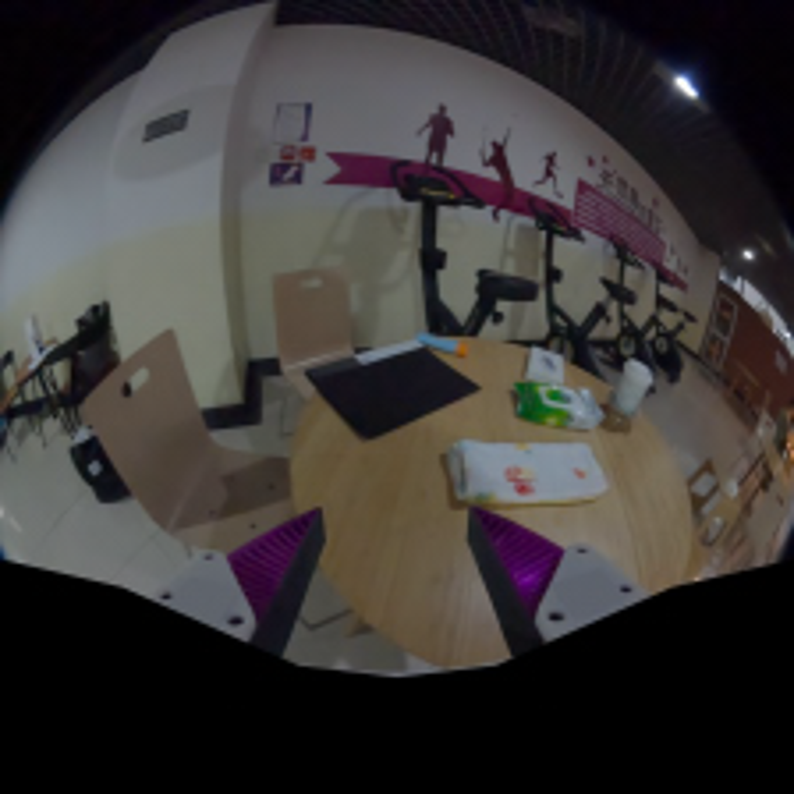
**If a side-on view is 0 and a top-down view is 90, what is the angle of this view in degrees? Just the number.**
35

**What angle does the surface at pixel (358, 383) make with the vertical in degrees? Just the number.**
87

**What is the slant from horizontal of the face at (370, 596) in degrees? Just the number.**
0

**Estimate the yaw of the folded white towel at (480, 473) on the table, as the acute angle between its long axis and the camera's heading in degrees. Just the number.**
86

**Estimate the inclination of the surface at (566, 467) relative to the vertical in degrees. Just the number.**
88

